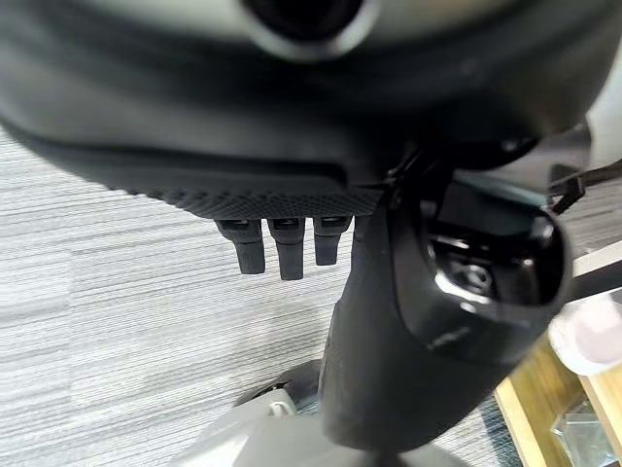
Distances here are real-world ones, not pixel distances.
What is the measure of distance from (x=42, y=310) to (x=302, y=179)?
0.69 m

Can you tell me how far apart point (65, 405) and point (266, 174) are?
2.210 ft

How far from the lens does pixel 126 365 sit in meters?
0.52

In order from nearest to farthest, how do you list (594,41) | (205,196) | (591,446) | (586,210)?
(594,41)
(205,196)
(591,446)
(586,210)

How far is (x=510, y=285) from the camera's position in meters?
0.06

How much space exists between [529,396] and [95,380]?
0.74m

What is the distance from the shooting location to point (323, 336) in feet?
1.89

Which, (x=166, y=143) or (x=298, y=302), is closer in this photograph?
(x=166, y=143)

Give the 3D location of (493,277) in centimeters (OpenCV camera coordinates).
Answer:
(3.5, 0.7, 6.1)

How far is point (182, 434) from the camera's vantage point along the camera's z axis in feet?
1.69

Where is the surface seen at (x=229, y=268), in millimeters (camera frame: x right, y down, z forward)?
(-188, 45, 582)

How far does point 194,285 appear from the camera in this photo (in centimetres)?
56.7

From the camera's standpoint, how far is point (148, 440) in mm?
505

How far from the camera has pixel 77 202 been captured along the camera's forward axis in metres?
0.57

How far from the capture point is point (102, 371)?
51.8 centimetres

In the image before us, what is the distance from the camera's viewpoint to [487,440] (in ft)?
1.88

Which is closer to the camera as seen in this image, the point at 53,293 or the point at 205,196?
the point at 205,196

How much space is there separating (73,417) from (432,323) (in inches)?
26.93

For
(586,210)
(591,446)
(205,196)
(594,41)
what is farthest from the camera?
(586,210)

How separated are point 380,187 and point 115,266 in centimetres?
63.4

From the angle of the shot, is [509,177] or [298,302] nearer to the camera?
[509,177]

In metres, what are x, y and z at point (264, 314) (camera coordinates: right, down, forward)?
(-0.117, 0.135, 0.573)

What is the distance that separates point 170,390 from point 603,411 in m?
0.62
